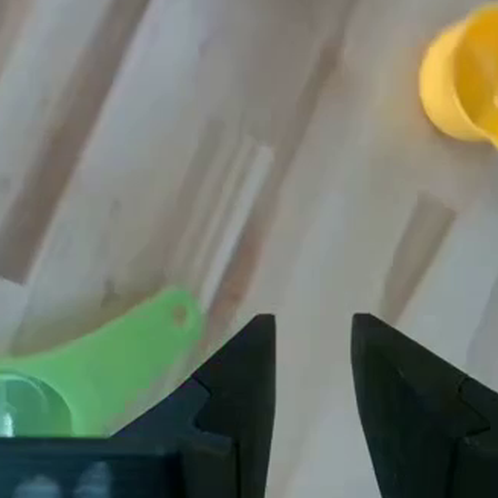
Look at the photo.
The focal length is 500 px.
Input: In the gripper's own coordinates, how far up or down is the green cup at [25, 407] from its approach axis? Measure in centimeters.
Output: Go 9.3 centimeters down.
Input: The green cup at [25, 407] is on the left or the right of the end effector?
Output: Going by the photo, left.
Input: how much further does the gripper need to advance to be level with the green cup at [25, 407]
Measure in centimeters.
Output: 9.7 centimeters from the fingertips.
